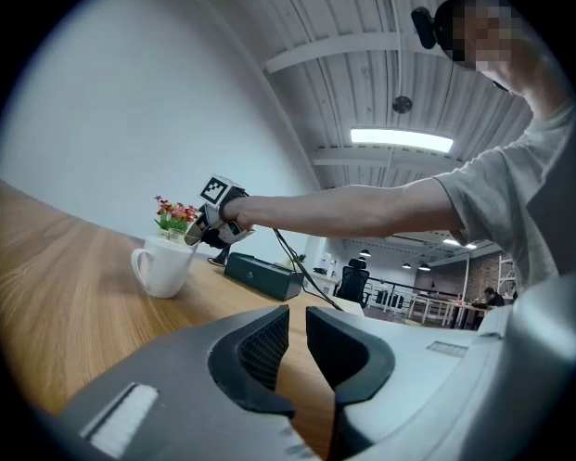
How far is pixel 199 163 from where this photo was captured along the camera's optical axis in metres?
0.977

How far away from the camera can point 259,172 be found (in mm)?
1569

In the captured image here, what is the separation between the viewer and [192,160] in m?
0.915

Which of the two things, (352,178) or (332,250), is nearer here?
(352,178)

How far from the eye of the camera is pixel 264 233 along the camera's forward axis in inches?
75.02

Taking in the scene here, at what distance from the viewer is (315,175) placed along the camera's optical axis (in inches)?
110.18

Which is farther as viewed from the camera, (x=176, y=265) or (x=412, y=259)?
(x=412, y=259)

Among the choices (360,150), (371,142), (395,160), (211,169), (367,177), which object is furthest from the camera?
(367,177)

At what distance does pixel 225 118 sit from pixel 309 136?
1.658 meters

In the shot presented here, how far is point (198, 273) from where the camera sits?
0.358 meters

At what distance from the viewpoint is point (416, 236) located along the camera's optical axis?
3476 millimetres

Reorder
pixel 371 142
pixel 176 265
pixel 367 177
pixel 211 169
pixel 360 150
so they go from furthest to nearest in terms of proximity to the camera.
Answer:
pixel 367 177
pixel 360 150
pixel 371 142
pixel 211 169
pixel 176 265

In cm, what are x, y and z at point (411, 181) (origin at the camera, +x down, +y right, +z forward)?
(-105.2, 257.7, 226.4)

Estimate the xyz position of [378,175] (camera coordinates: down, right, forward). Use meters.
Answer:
(-1.181, 1.928, 2.555)

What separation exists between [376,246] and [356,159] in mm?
3156

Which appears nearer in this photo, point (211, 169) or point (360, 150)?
point (211, 169)

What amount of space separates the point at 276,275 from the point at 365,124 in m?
2.481

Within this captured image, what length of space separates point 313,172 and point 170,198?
244.1 centimetres

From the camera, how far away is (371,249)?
4.138 metres

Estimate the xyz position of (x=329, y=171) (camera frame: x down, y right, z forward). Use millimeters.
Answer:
(-1375, 953, 3009)

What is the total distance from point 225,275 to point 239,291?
0.440 feet

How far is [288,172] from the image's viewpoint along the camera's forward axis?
6.869 feet

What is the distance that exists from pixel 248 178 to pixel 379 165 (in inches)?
84.63
